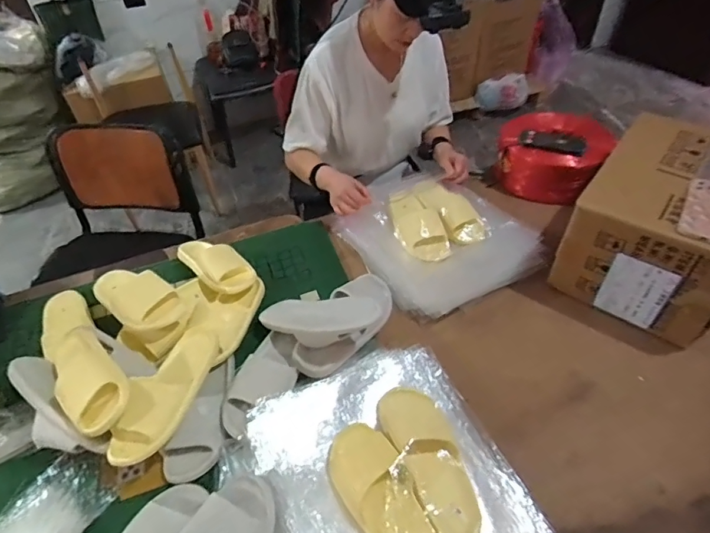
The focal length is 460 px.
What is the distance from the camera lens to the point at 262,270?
1027 millimetres

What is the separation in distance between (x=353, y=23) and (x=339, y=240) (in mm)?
502

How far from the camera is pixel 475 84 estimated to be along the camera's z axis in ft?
7.567

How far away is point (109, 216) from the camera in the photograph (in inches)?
81.24

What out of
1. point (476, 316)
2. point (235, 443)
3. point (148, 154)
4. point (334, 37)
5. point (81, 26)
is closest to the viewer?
point (235, 443)

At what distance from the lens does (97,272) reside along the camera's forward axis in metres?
1.090

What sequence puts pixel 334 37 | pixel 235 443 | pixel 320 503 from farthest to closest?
pixel 334 37
pixel 235 443
pixel 320 503

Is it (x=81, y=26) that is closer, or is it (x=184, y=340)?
(x=184, y=340)

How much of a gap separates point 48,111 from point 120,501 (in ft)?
5.971

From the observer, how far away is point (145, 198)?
4.698ft

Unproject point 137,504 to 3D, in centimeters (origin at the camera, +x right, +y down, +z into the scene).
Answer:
(-34.3, 37.4, 73.0)

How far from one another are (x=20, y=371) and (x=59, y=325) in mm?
167

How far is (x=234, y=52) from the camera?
6.755 ft

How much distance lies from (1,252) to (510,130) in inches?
85.45

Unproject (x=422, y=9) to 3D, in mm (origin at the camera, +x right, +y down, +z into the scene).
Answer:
(133, -508, 916)

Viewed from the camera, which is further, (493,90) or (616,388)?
(493,90)

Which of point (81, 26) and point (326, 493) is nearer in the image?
point (326, 493)

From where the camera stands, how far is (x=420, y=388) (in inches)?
31.79

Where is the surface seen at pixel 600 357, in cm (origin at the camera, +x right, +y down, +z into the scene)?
(44.6, 16.6, 84.5)

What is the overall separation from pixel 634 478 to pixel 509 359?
0.854ft

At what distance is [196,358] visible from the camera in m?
0.799

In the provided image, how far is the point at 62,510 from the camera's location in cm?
72.1

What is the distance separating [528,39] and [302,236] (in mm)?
1753
